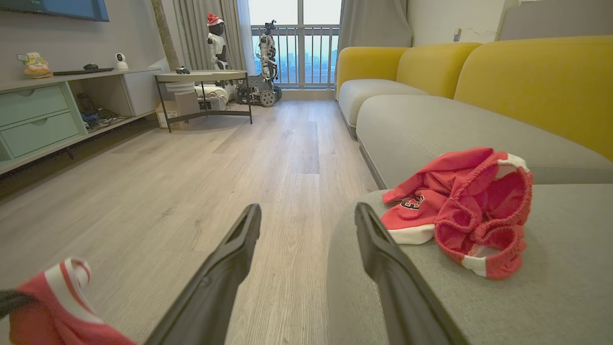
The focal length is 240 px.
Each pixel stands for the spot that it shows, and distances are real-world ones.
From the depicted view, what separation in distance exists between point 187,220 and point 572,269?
41.88 inches

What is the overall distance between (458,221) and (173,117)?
2326 mm

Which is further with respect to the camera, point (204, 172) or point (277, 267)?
point (204, 172)

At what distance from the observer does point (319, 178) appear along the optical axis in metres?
1.285

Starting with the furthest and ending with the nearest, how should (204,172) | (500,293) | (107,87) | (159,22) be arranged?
(159,22), (107,87), (204,172), (500,293)

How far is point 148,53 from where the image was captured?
8.171 feet

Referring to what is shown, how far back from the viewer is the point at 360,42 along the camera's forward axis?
3.164 meters

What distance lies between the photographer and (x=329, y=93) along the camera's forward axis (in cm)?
354.1

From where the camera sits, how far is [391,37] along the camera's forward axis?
3027 millimetres

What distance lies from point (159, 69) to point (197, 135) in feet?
2.553

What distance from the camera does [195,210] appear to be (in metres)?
1.036

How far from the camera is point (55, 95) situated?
4.196ft

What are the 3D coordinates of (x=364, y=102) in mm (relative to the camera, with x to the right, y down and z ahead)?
(386, -458, 1567)

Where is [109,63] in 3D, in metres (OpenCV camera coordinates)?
(-1.717, -0.961, 2.040)

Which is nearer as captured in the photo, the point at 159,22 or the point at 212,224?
the point at 212,224

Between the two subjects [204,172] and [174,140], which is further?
[174,140]

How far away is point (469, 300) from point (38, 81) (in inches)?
76.27

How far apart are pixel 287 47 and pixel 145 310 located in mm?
3728

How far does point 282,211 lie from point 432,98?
1.043m

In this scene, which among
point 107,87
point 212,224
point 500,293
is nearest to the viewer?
point 500,293

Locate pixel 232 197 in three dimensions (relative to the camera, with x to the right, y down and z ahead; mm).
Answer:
(-341, 117, 1122)

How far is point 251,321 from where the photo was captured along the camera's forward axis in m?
0.594

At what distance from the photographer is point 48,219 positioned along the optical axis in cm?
98.6
